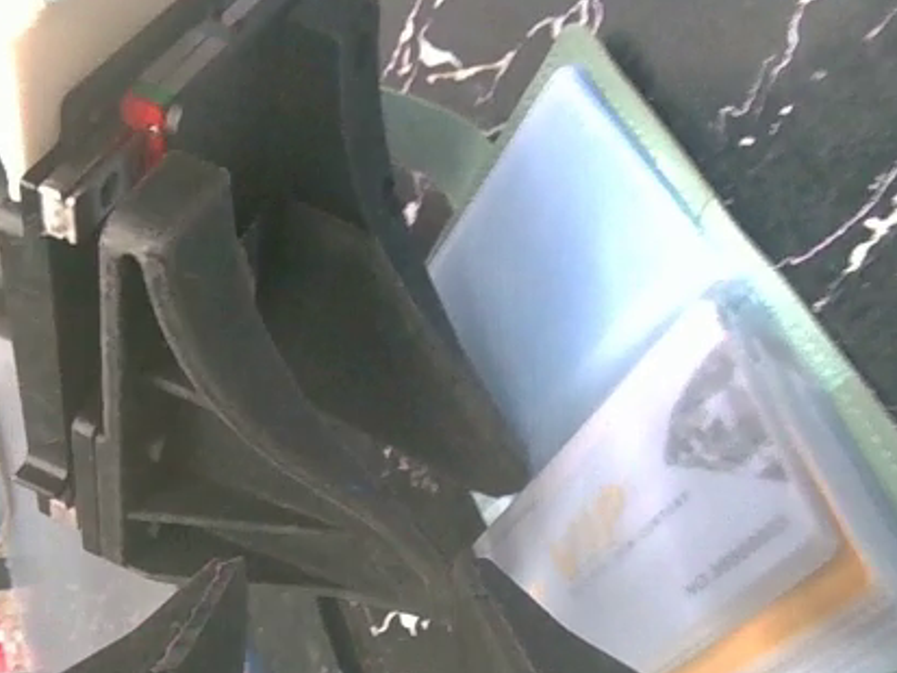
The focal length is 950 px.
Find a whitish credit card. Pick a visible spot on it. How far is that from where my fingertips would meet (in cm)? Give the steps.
Where the fingertips would meet: at (348, 575), depth ≈ 14.9 cm
Whitish credit card: at (667, 526), depth ≈ 18.1 cm
Ahead = object depth − fingertip depth = 18.1 − 14.9 = 3.2 cm
Right of the fingertips ≈ 6.1 cm
Down from the fingertips ≈ -0.5 cm
Total distance = √(ahead² + right² + down²) = √(3.2² + 6.1² + (-0.5)²) = 6.9 cm
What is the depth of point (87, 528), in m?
0.205
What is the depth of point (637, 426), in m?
0.188
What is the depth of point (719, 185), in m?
0.185
